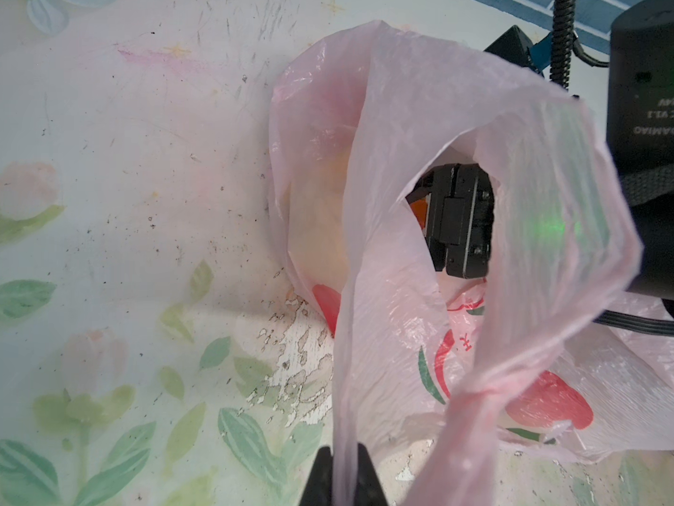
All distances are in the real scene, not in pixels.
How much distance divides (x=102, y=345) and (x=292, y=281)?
0.460 ft

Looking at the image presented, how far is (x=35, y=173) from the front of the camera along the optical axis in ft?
0.825

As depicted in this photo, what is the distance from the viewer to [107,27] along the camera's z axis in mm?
316

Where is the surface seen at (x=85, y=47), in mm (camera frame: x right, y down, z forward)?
(-227, -172, 302)

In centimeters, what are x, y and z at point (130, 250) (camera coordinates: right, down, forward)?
(-16.0, -0.1, 24.9)

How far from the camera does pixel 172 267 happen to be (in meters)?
0.251

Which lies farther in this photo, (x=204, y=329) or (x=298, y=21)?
(x=298, y=21)

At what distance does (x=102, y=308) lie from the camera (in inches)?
9.04

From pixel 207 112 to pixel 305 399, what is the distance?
0.258 meters

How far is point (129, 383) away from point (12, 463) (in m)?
0.071

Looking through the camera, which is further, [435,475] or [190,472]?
[190,472]

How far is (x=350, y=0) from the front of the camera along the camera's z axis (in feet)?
1.394

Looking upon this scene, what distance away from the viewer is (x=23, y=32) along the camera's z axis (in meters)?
0.292

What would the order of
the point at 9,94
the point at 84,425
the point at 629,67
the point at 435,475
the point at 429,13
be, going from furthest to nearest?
the point at 429,13, the point at 9,94, the point at 84,425, the point at 629,67, the point at 435,475

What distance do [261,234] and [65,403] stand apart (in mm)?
171

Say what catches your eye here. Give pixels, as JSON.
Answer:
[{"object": "pale yellow mass", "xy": [325, 200]}]

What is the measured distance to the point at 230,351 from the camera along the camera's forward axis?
9.45 inches

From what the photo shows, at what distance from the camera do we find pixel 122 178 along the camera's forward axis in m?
0.267
